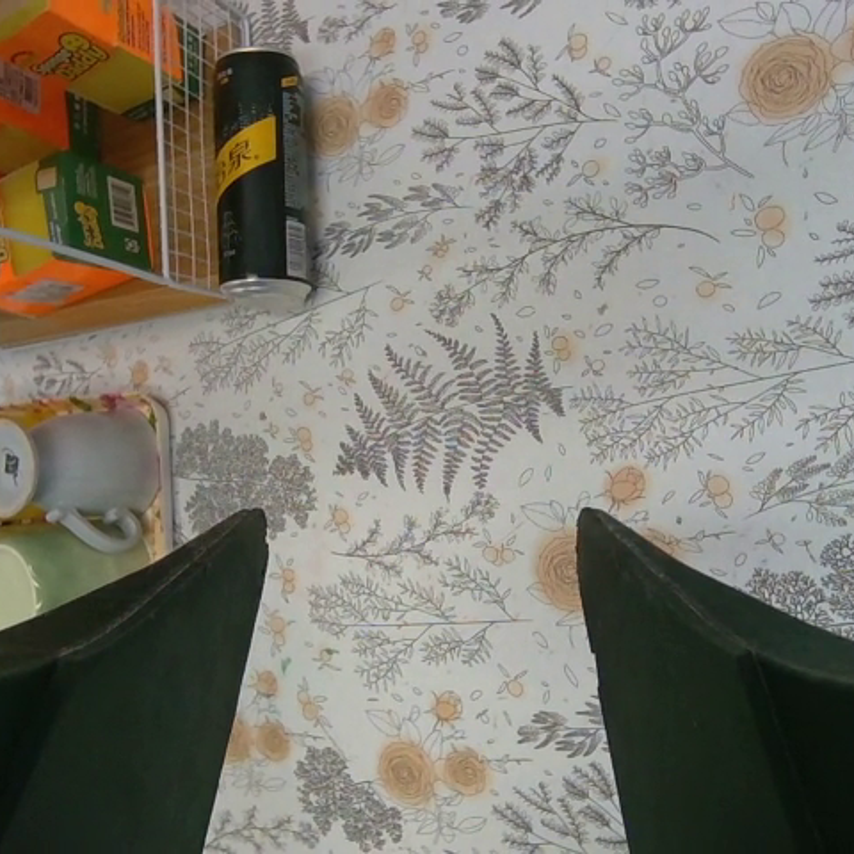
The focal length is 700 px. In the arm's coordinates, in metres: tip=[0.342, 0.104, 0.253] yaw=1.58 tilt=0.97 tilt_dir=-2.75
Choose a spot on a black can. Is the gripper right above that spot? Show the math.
Black can: pixel (260, 150)
Spot straight below the gripper: (649, 474)
Error right in the picture ≈ -0.210 m
Error up in the picture ≈ 0.189 m
Picture right, in the arm's axes = (cos(yaw), sin(yaw)) = (cos(1.58), sin(1.58)) = (-0.009, 1.000)
Picture up, in the arm's axes = (-sin(yaw), cos(yaw)) = (-1.000, -0.009)
Move = error right × picture right + error up × picture up = -0.210 × (-0.009, 1.000) + 0.189 × (-1.000, -0.009) = (-0.187, -0.212) m
New position = tip + move = (0.342, 0.104) + (-0.187, -0.212) = (0.155, -0.108) m
Length of the move = √((-0.187)² + (-0.212)²) = 0.283 m
Lined up (within 0.02 m)? 0.283 ≥ 0.02, so no
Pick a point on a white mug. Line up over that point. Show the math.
White mug: pixel (82, 463)
Spot straight below the gripper: (649, 474)
Error right in the picture ≈ -0.361 m
Error up in the picture ≈ 0.002 m
Picture right, in the arm's axes = (cos(yaw), sin(yaw)) = (cos(1.58), sin(1.58)) = (-0.009, 1.000)
Picture up, in the arm's axes = (-sin(yaw), cos(yaw)) = (-1.000, -0.009)
Move = error right × picture right + error up × picture up = -0.361 × (-0.009, 1.000) + 0.002 × (-1.000, -0.009) = (0.001, -0.361) m
New position = tip + move = (0.342, 0.104) + (0.001, -0.361) = (0.343, -0.257) m
Length of the move = √(0.001² + (-0.361)²) = 0.361 m
Lined up before the move (within 0.02 m)? 0.361 ≥ 0.02, so no
